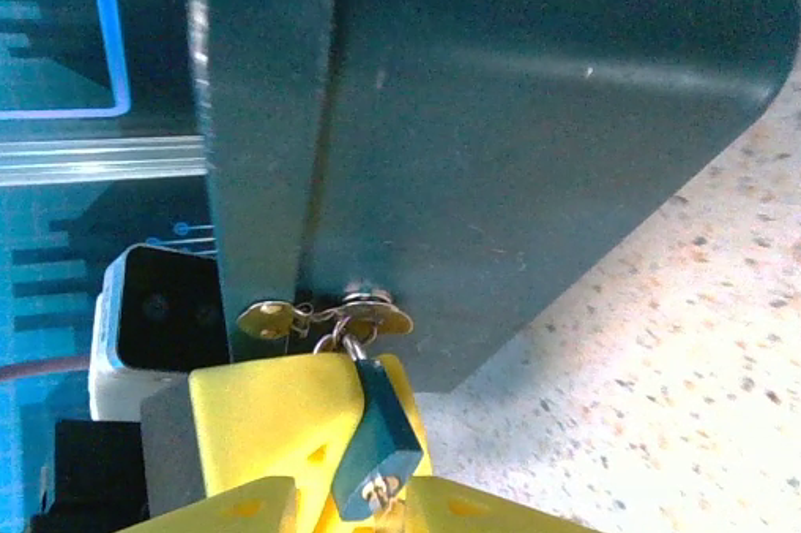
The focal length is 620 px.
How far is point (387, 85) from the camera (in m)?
0.079
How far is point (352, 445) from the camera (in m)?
0.124
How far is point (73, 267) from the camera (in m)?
0.784
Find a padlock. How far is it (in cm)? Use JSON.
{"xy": [377, 426], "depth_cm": 12.1}
